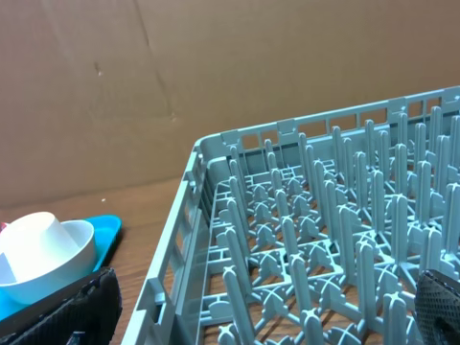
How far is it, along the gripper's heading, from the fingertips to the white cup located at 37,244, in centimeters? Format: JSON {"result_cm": 21.5}
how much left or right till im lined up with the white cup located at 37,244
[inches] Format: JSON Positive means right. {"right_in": -10.5}
